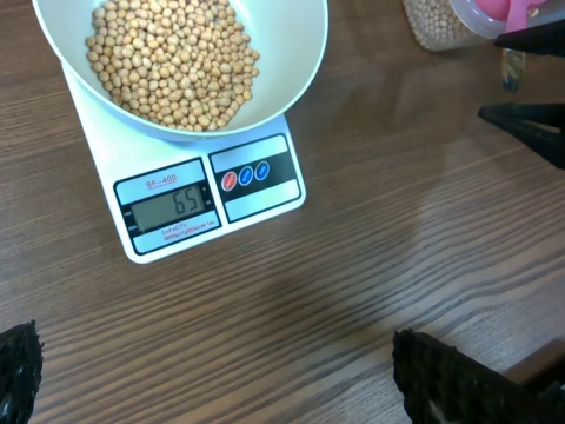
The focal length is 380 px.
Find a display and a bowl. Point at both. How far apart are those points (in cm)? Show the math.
Display: pixel (177, 205), depth ≈ 28.3 cm
Bowl: pixel (285, 22), depth ≈ 26.8 cm
Gap in the image plane ≈ 15.0 cm
Depth gap = 28.3 − 26.8 = 1.5 cm
Total distance = √(gap in the image plane² + depth gap²) = √(15.0² + 1.5²) = 15.1 cm
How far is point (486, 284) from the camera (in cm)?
38.0
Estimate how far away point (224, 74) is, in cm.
27.1
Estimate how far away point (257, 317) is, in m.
0.310
